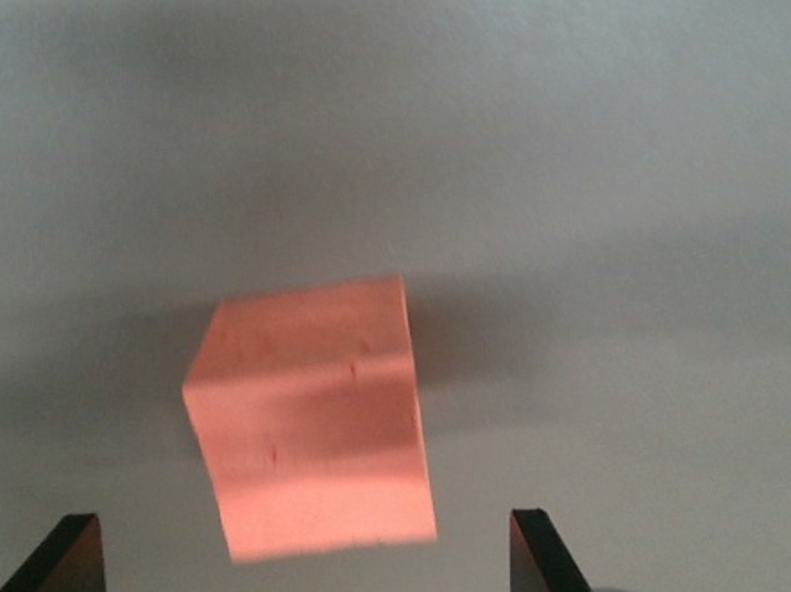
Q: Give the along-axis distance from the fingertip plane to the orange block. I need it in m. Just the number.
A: 0.029
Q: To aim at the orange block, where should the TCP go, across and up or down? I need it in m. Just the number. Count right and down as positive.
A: [+0.001, -0.016]
